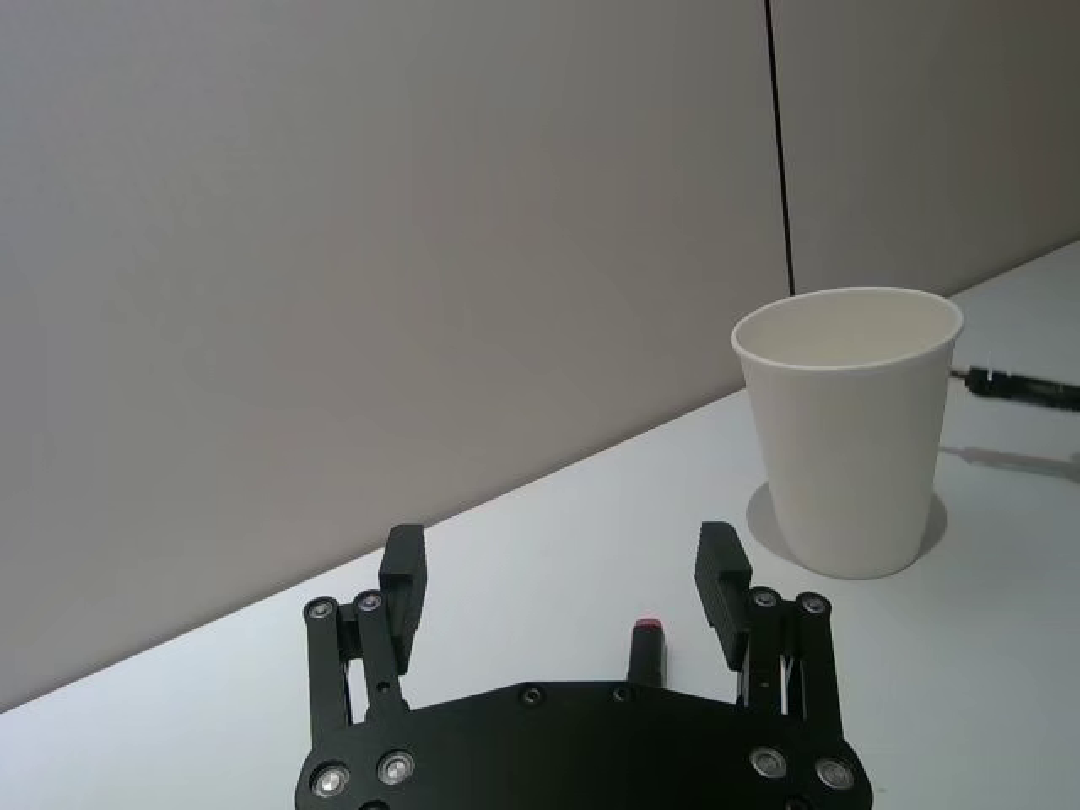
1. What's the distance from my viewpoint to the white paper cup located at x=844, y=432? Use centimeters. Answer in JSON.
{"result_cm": 26.0}
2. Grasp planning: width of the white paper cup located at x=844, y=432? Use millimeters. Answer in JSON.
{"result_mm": 76}
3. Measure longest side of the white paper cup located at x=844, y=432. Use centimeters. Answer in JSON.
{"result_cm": 13.1}
